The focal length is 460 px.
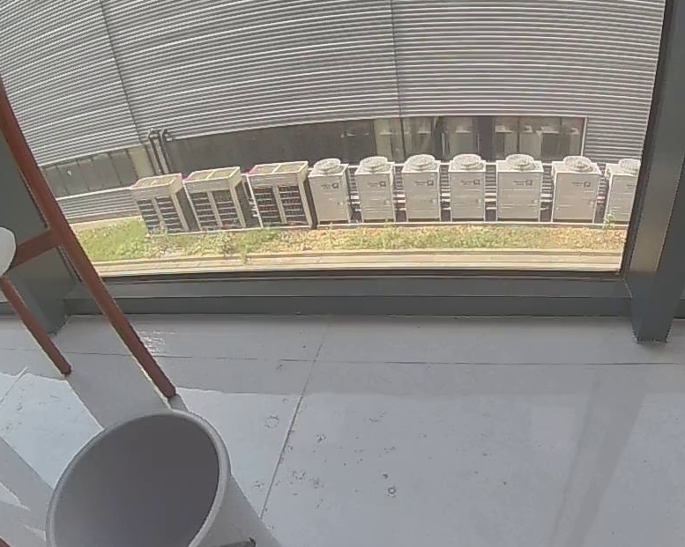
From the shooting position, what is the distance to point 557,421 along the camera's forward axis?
66.2 cm

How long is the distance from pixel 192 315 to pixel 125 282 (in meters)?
0.245

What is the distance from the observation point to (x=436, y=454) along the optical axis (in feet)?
2.198

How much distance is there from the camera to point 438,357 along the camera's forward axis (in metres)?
0.845

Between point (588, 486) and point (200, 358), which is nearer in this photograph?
point (588, 486)

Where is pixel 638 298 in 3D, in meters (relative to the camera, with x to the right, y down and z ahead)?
(0.577, 0.039, 0.776)

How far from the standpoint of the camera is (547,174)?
2.691ft

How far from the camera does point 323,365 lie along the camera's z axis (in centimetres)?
88.5

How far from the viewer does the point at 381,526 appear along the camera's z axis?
0.594 metres

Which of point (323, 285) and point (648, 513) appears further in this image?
point (323, 285)

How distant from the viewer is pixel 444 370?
0.816 metres

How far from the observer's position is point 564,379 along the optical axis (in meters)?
0.734

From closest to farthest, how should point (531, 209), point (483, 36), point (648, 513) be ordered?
point (648, 513) → point (483, 36) → point (531, 209)

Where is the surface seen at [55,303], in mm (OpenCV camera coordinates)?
(-764, 61, 1171)

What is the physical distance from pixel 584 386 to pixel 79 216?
49.45 inches

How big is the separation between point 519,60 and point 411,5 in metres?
0.206

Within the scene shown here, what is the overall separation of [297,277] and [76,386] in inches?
21.90

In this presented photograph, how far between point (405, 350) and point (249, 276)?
44.0cm

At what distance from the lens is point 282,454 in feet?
2.403

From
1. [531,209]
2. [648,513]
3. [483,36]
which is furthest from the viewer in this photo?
[531,209]

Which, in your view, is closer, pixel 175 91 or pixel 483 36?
pixel 483 36

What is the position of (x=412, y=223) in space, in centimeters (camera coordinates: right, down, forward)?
(14.3, -10.7, 96.5)

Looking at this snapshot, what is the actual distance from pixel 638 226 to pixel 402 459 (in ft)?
2.086
